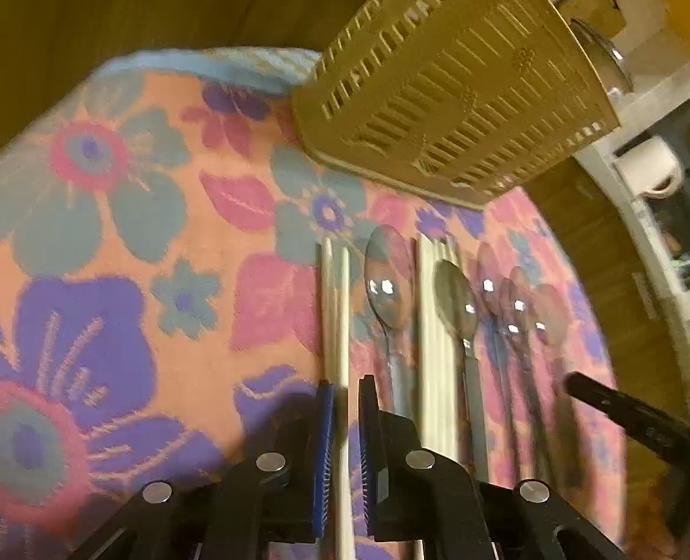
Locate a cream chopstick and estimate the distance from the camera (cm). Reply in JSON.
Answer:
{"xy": [345, 311], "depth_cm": 15.3}

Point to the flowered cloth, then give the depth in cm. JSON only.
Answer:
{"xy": [70, 275], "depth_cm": 9.6}

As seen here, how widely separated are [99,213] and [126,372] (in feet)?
0.19

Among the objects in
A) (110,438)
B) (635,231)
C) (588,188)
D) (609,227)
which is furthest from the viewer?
(609,227)

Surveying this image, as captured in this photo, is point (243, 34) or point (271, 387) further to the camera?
point (243, 34)

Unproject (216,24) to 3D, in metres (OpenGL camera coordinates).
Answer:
(-0.112, 0.225, -0.250)

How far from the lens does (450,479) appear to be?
0.07 metres

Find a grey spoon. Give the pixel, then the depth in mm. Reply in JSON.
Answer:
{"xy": [458, 299], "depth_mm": 205}

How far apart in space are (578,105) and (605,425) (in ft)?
1.08

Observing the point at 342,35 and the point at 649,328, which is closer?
the point at 342,35

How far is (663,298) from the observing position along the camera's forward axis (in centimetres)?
71.1

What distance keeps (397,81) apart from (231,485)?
0.17 meters

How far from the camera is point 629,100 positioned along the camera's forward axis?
0.98 m

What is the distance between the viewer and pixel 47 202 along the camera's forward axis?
0.10m

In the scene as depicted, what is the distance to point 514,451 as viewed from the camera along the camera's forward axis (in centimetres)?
19.0

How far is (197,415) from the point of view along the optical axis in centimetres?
10.4

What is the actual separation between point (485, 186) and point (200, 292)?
22.1cm

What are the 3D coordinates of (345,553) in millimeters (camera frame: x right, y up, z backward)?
(0, -99, -106)

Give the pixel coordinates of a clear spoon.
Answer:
(387, 287)

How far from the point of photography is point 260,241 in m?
0.15

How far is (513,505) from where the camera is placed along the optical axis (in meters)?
0.06
